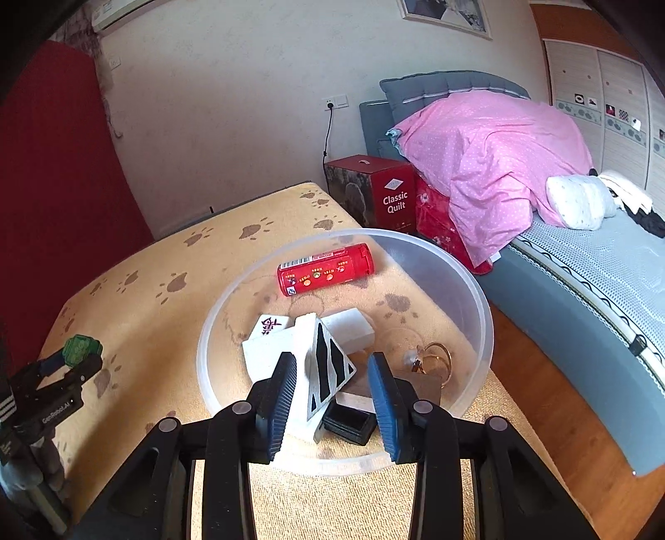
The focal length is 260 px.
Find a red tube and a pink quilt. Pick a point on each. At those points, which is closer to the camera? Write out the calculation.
Red tube: pixel (326, 270), depth: about 23.5 cm
Pink quilt: pixel (491, 166), depth: about 75.8 cm
Compare the depths: 23.5 < 75.8
Closer to the camera: red tube
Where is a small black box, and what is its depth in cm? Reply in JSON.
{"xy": [349, 424], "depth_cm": 13.1}
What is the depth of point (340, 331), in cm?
17.6
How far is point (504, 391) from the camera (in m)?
0.14
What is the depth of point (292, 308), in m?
0.24
